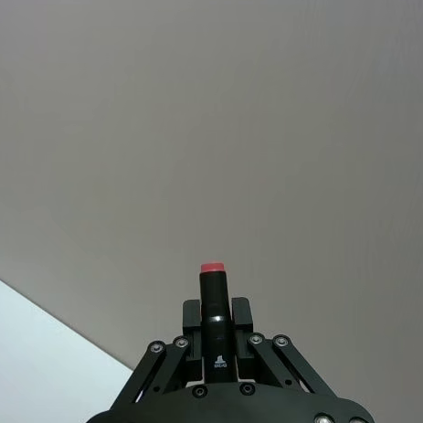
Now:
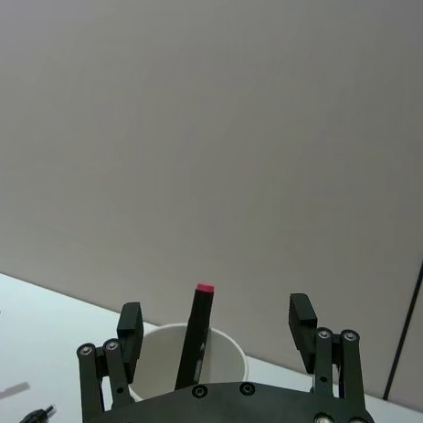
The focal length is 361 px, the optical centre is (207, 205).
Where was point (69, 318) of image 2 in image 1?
[105, 390]
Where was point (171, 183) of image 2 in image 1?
[248, 247]
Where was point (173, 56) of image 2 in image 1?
[269, 78]
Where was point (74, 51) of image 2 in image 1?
[144, 68]
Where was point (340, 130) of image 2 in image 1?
out of view
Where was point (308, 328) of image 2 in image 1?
on the gripper
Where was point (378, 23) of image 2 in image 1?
out of view
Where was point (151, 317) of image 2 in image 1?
hidden
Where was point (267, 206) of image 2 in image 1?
[389, 307]
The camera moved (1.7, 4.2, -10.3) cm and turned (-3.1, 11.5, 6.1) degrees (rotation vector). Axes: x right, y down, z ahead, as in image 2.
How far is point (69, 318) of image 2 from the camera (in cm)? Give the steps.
Match in image 1: (105, 390)
Lens distortion: small
Without the rotation = (105, 390) rotated by (3.1, -11.5, -6.1) degrees = (46, 393)
Parallax in y = 393 − 318 = 75 px
Pixels from centre = 393 − 205 = 188 px
Depth = (focal length × move down − pixels from centre × move ahead) ÷ parallax = (361 × 4.2 − 188 × (-10.3)) ÷ 75 = (1516.2 − (-1936.4)) ÷ 75 = 3452.6 ÷ 75 = 46.0 cm
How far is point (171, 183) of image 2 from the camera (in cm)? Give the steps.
Match in image 1: (248, 247)
Lens distortion: small
Without the rotation = (248, 247) rotated by (3.1, -11.5, -6.1) degrees = (179, 226)
Parallax in y = 226 − 183 = 43 px
Pixels from centre = 226 − 205 = 21 px
Depth = (focal length × move down − pixels from centre × move ahead) ÷ parallax = (361 × 4.2 − 21 × (-10.3)) ÷ 43 = (1516.2 − (-216.3)) ÷ 43 = 1732.5 ÷ 43 = 40.3 cm
